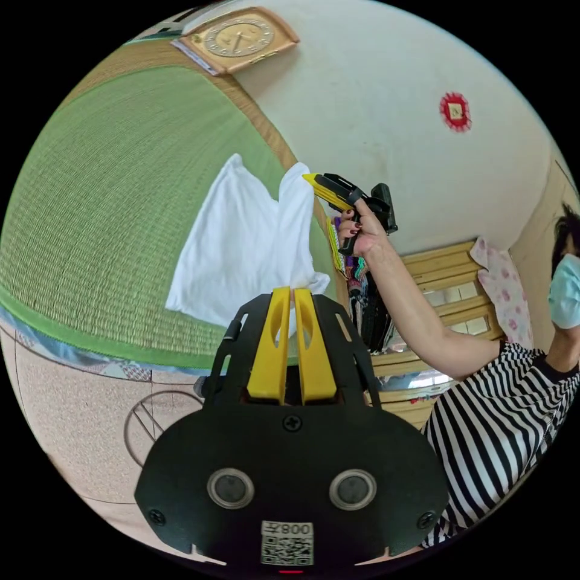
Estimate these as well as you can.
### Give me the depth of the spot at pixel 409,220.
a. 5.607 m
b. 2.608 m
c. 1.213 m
c. 1.213 m

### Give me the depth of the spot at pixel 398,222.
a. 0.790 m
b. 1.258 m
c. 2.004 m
b. 1.258 m

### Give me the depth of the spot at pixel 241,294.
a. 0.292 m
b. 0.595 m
a. 0.292 m

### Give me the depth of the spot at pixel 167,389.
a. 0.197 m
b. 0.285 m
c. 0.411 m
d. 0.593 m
d. 0.593 m

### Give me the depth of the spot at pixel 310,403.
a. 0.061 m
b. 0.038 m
a. 0.061 m

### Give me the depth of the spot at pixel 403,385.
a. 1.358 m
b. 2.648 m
a. 1.358 m

